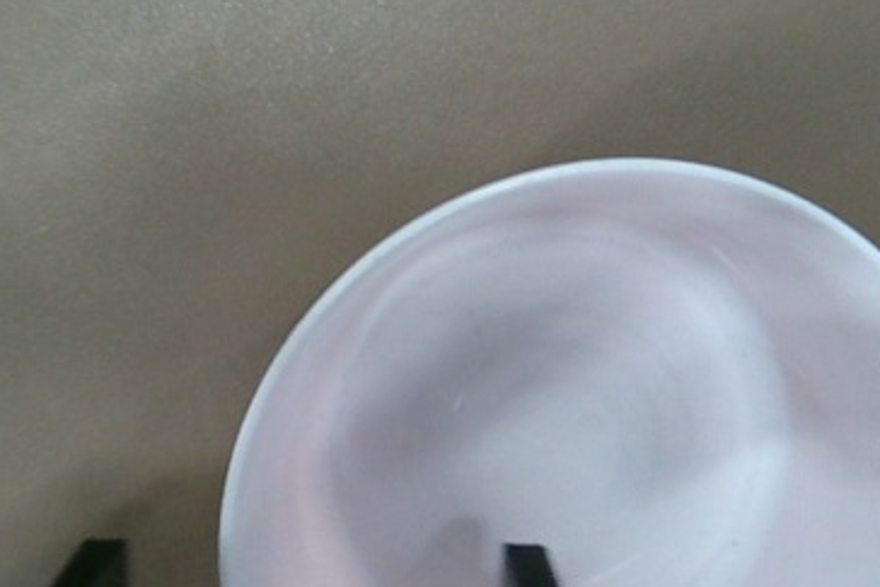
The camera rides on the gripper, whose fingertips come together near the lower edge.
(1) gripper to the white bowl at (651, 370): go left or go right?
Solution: right
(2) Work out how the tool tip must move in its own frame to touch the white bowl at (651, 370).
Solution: right: 62 mm, then up: 35 mm, then forward: 12 mm
